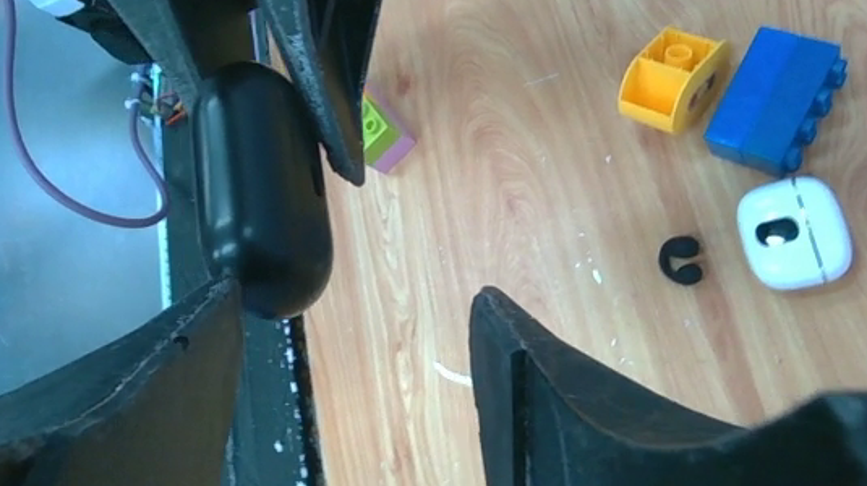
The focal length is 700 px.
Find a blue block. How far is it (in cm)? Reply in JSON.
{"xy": [791, 73], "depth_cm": 34.0}
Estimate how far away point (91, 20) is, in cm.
50.3
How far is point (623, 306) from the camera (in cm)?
39.0
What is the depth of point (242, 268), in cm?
16.0
